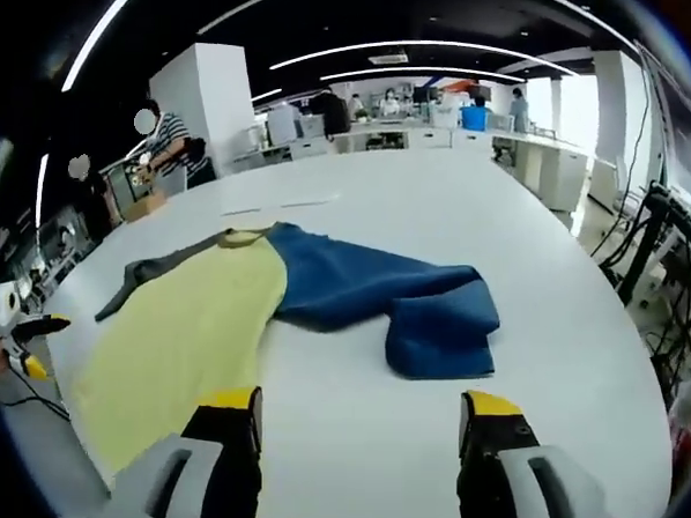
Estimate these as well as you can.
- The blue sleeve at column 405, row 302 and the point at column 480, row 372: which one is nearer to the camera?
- the point at column 480, row 372
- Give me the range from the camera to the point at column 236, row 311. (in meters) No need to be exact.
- 0.22 m
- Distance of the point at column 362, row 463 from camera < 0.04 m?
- no
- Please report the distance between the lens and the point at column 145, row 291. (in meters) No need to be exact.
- 0.30 m
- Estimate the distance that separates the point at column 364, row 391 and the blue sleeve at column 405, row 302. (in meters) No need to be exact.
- 0.08 m
